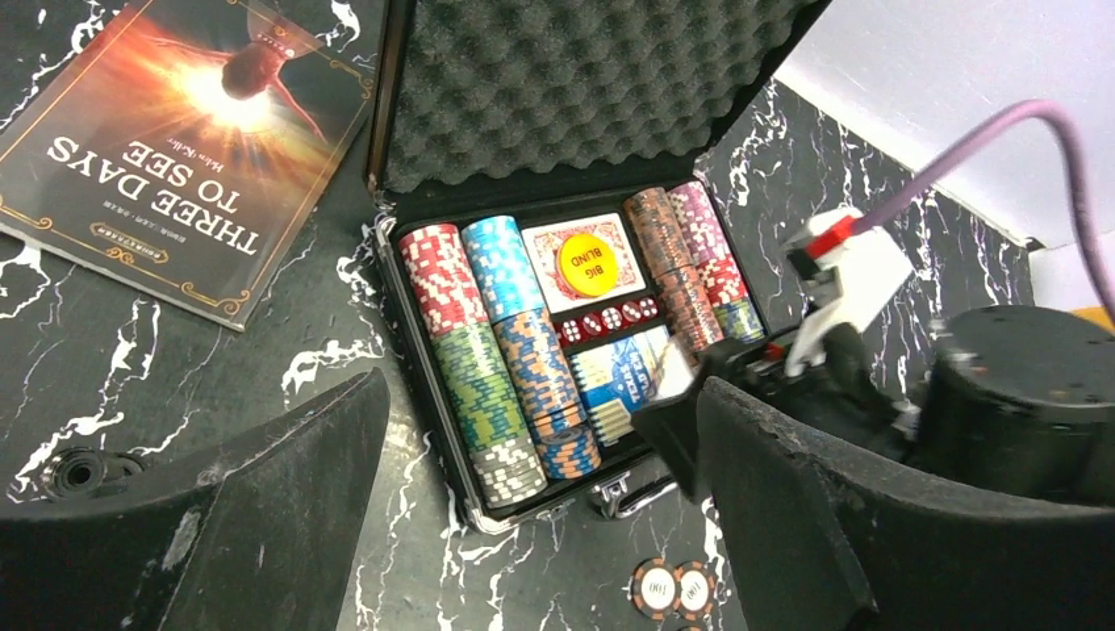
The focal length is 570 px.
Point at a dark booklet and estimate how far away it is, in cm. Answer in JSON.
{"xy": [172, 151], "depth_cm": 33.4}
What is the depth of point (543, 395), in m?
0.36
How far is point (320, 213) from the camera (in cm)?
37.6
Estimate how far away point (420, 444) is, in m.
0.36
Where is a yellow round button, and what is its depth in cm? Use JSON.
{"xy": [587, 257], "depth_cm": 41.9}
